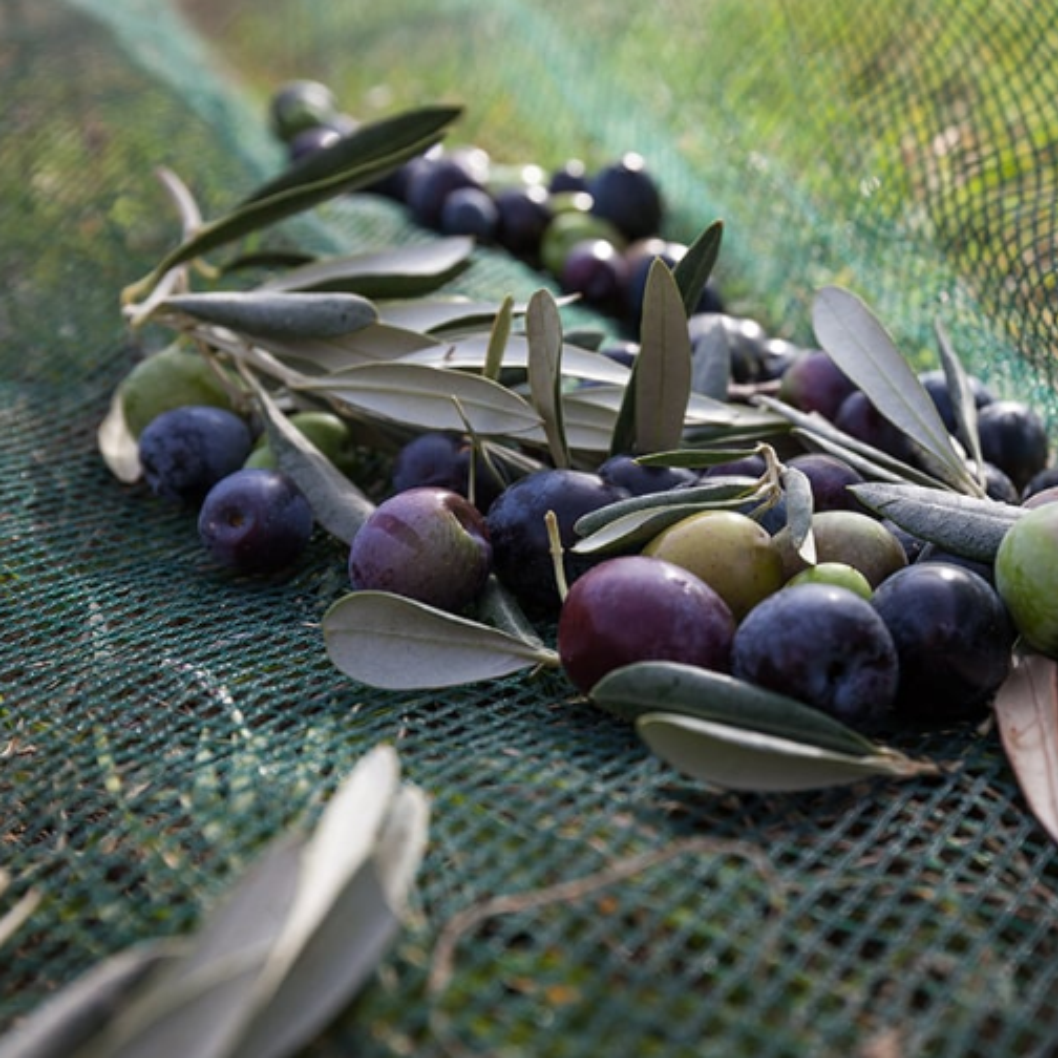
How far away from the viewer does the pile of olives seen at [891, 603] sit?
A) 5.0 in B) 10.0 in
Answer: B)
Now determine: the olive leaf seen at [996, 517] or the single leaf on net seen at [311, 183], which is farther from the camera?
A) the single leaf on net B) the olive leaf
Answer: A)
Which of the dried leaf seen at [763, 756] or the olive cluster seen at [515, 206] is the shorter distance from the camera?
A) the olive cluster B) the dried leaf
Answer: B)
